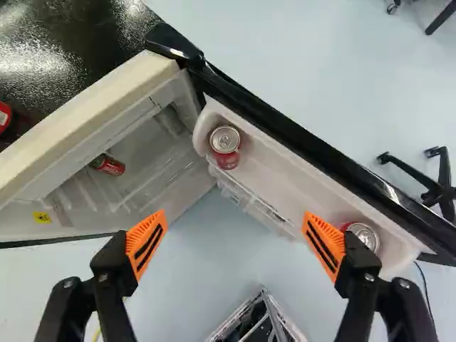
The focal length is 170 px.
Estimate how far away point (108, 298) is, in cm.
9.2
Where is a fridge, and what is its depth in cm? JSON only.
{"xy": [141, 132], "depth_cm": 67.4}
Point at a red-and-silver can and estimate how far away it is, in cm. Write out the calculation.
Pixel: (225, 137)
Opposite edges: (211, 147), (239, 147)
Apparent size = 239 - 211 = 28 px
Physical size ≈ 4.8 cm
Depth = focal length * physical size / apparent size = 170 * 4.8 / 28 = 29.1 cm
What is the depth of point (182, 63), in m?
0.251
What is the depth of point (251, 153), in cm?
36.2
